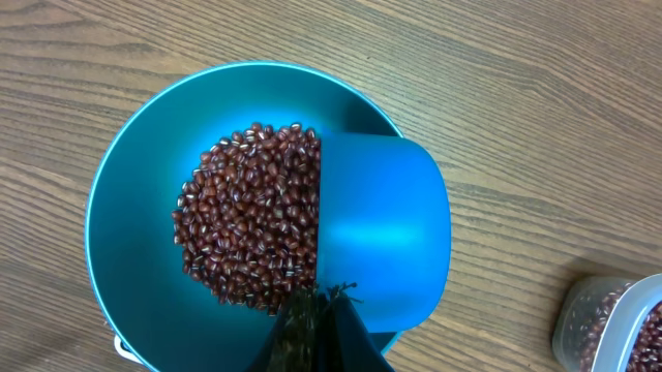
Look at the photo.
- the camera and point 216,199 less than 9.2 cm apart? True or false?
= False.
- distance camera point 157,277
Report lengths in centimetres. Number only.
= 19.3
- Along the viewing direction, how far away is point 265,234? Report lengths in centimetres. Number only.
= 21.9
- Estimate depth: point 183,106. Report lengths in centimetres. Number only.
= 17.9
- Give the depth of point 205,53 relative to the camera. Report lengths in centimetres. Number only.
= 25.9
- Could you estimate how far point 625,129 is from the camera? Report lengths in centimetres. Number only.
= 27.9
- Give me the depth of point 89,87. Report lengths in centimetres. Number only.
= 25.4
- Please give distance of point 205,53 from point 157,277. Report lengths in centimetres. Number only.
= 16.9
